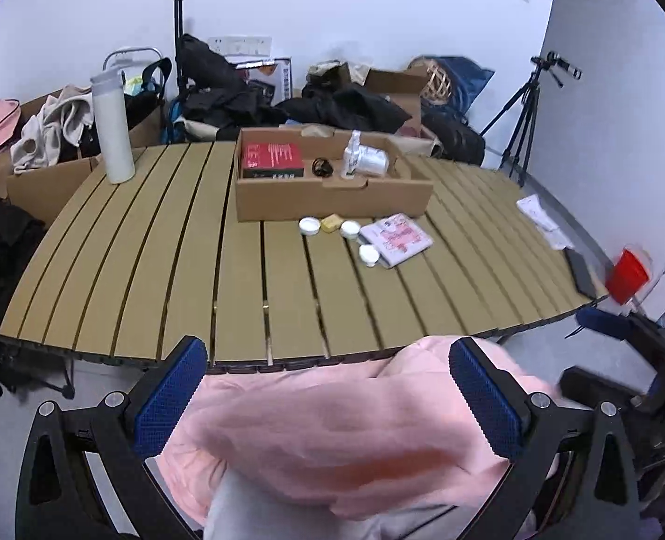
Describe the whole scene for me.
A slatted tan table stands in a room with pale walls, holding an open box of small items, a tall white flask and a few loose things. Bags, boxes and dark cloth are piled behind it, with a tripod to the right. Two black gripper fingers with blue pads reach in from the bottom, in front of some pink fabric.

Is it more than 300 centimetres from the camera to point 554,168? Reply YES or NO.
NO

Which is at less depth: the red box at 272,160 or point 272,28?
the red box at 272,160

What's the straight distance from point 491,155 over to the red box at 272,160? Round it.
121 centimetres

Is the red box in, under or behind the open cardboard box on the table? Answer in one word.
In

Compute the depth of point 378,124 in camera coordinates. Round it.
67 centimetres

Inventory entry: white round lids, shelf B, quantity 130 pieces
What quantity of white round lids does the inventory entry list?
130 pieces

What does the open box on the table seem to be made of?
It seems to be made of brown cardboard.

